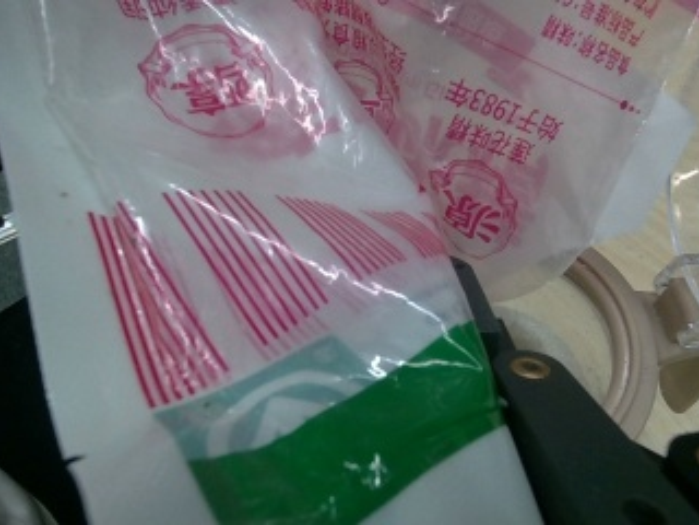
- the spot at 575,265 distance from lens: 11.5 cm
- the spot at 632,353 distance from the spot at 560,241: 3.3 cm
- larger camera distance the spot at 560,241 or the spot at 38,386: the spot at 38,386
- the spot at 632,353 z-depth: 11.3 cm
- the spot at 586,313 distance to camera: 11.2 cm
